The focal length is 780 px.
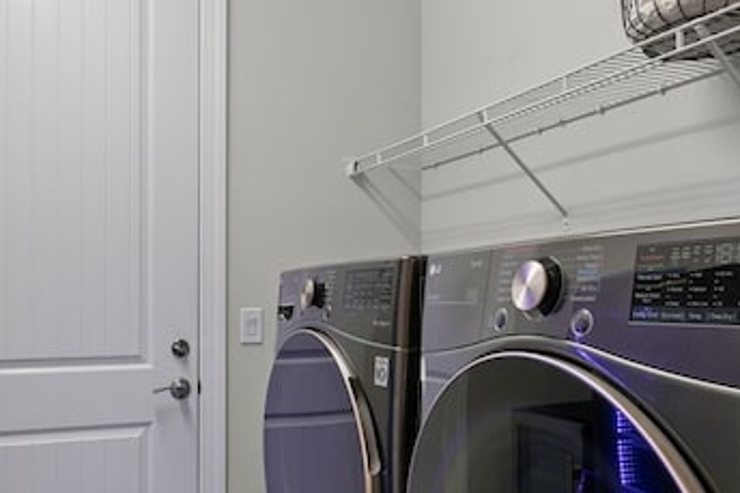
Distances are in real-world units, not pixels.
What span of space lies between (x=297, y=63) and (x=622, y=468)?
194 centimetres

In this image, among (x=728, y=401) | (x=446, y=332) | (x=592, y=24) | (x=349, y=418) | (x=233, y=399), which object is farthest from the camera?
(x=233, y=399)

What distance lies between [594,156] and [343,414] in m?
0.98

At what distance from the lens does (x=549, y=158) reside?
2.13 m

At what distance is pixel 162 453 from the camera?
226 cm

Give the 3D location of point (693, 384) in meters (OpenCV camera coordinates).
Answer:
(0.30, 0.13, 0.76)

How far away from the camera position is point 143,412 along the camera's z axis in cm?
224

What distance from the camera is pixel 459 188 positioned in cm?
249

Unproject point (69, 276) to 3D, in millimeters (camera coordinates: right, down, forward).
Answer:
(-866, 87, 2166)

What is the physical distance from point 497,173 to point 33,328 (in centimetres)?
140

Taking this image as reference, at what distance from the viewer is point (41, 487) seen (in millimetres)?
2097

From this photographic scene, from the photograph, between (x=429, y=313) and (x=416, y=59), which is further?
(x=416, y=59)

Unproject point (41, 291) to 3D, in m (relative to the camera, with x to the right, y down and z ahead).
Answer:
(-0.94, 0.13, 2.13)

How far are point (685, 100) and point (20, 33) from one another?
1730 mm

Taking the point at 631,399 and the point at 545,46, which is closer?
the point at 631,399

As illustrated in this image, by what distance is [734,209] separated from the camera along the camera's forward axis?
5.32 ft

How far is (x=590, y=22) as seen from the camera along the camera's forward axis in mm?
1988

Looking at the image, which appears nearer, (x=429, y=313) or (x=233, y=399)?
(x=429, y=313)

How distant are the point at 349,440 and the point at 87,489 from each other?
3.76 feet

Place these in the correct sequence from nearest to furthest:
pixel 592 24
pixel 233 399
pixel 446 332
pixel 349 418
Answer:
pixel 446 332, pixel 349 418, pixel 592 24, pixel 233 399

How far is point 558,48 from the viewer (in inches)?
82.3

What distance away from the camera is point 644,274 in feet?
2.78

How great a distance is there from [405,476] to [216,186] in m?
1.35
